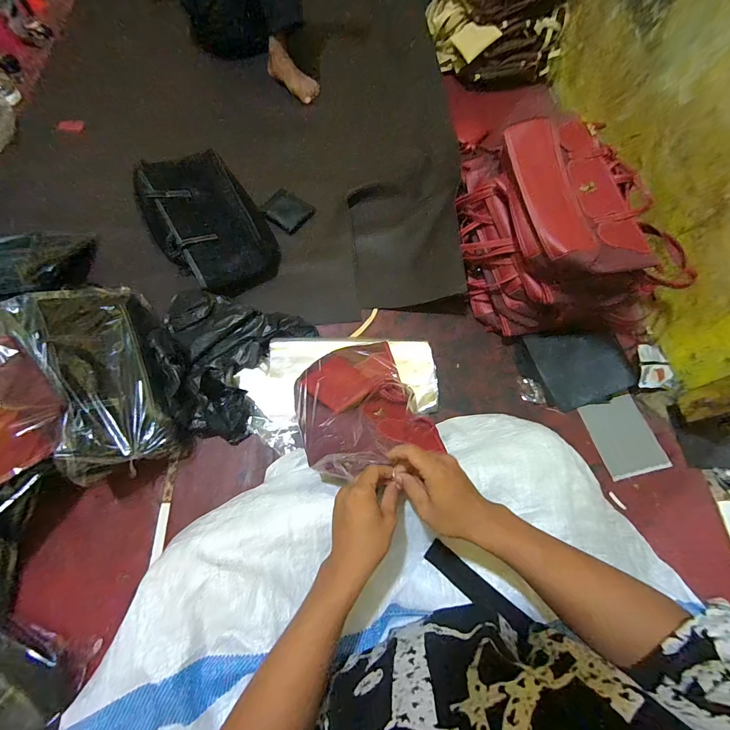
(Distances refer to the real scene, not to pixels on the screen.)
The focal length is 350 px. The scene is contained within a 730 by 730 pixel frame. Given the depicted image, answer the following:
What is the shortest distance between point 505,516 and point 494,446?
0.152 metres

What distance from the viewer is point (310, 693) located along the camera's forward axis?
0.327m

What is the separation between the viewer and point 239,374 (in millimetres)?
780

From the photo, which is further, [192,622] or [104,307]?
[104,307]

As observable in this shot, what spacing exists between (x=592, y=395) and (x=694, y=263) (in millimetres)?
325

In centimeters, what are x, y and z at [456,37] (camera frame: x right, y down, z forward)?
(31.5, -112.2, 119.8)

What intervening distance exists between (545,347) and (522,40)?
1158 mm

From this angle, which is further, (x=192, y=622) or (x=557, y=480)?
(x=557, y=480)

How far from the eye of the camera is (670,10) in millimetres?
791

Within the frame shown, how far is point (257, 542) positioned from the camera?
0.463 m

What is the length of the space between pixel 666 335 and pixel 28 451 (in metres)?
1.284

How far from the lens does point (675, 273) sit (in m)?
0.714

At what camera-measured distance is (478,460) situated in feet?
1.722

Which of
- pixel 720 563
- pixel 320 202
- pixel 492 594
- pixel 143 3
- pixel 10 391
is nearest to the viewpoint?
pixel 492 594

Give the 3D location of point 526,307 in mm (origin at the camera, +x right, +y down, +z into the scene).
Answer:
(356, -127, 771)

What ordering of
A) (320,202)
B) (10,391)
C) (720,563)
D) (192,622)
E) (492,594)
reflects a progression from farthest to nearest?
(320,202)
(720,563)
(10,391)
(492,594)
(192,622)

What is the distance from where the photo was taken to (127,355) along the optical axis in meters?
0.688

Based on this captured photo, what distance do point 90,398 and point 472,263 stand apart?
2.777 ft

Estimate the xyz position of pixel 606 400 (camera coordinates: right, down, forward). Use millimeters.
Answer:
(531, 77, 768)

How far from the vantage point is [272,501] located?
502 mm

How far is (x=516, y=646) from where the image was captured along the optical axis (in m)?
0.373

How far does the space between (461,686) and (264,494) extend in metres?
0.343

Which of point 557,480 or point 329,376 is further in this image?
point 329,376
